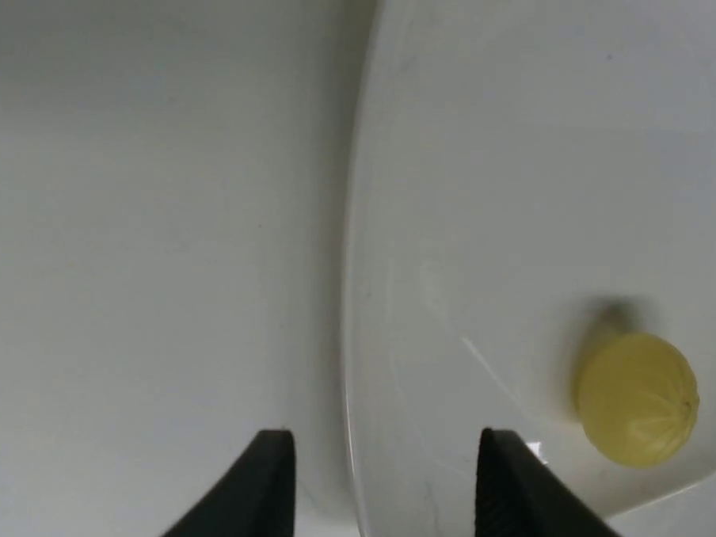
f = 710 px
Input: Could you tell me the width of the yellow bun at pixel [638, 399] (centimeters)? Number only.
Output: 4.9
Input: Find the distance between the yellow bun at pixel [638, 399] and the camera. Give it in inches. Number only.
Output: 11.1
